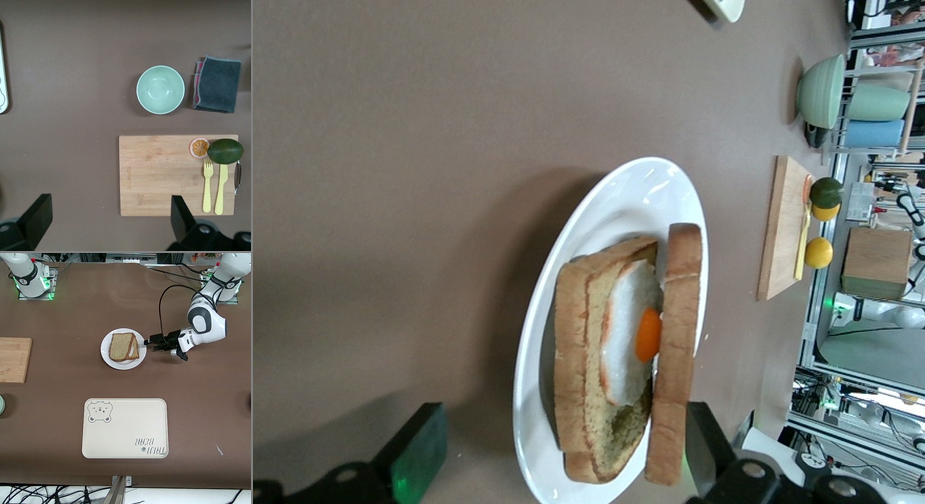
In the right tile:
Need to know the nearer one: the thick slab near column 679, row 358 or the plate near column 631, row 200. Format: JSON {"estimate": "thick slab"}
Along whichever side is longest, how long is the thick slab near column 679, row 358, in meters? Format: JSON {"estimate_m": 0.137}
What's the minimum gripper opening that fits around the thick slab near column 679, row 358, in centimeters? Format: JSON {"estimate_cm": 1.8}
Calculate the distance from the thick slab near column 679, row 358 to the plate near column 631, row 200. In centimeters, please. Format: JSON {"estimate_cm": 9.7}
